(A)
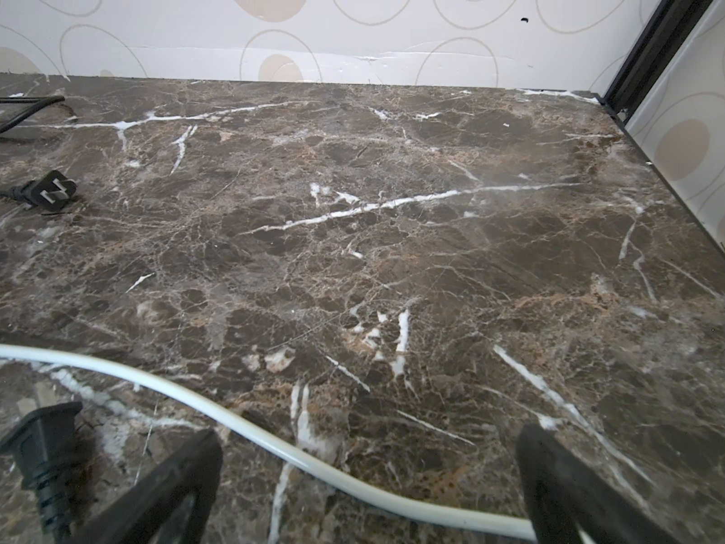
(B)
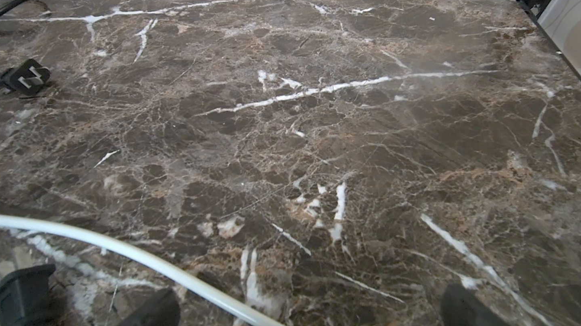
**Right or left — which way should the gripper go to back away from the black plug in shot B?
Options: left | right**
right

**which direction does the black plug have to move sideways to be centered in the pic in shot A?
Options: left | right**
right

